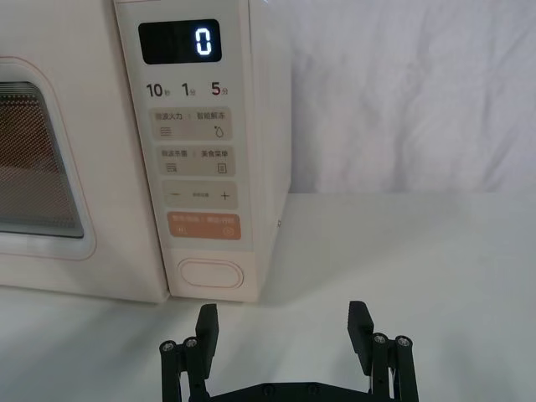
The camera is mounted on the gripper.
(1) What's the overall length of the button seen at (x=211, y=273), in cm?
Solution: It's 5.6 centimetres long.
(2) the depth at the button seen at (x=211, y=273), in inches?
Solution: Roughly 10.9 inches.
